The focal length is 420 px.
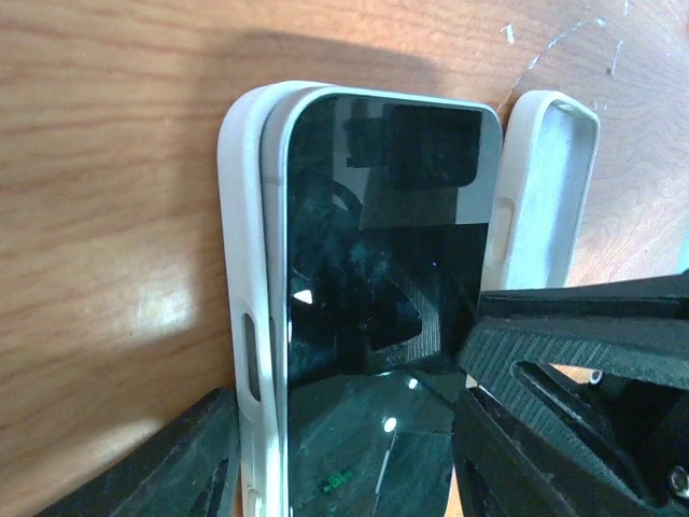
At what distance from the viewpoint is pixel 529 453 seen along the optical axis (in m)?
0.062

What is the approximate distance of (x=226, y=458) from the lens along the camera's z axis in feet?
0.287

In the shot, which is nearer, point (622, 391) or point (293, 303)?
point (293, 303)

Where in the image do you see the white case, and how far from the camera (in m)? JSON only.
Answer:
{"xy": [239, 215], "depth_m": 0.076}

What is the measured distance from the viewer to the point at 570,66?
0.185 meters

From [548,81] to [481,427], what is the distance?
0.508 ft

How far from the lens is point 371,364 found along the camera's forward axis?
0.096 metres

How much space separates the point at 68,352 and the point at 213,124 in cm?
4.8

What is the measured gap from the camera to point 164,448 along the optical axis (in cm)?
6.5

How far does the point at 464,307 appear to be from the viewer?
0.114 metres

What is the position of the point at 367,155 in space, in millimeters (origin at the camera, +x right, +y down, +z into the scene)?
(5, -20, 81)

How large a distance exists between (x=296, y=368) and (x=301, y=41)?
0.068 m

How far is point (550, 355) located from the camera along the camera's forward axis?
110 mm

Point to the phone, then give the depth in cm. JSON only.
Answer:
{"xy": [377, 248], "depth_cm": 8.8}

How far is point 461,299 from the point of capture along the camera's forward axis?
0.111m

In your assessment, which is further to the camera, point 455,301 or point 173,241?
point 455,301

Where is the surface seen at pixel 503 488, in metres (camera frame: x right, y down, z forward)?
(0.026, 0.037, 0.068)

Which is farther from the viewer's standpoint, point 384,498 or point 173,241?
point 384,498

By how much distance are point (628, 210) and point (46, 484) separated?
37.3cm
